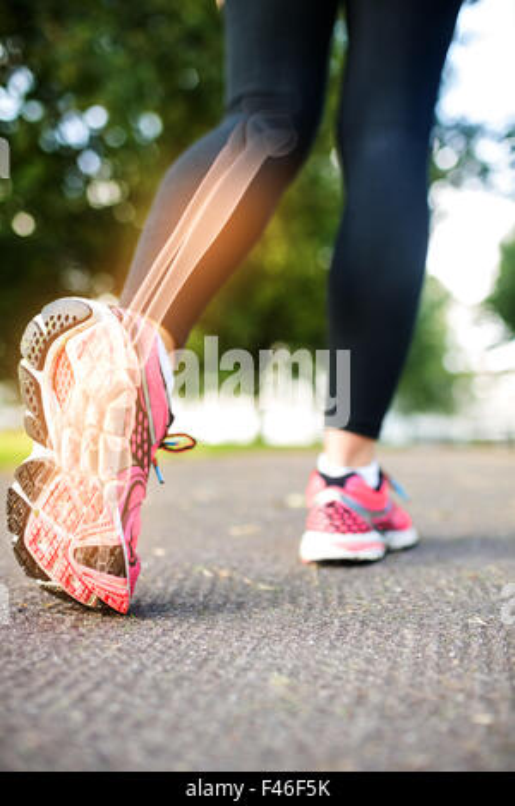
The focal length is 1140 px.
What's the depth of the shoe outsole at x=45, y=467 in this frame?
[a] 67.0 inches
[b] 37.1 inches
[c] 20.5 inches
b
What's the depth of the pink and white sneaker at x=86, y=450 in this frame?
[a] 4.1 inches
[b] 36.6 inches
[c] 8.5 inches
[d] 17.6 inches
b
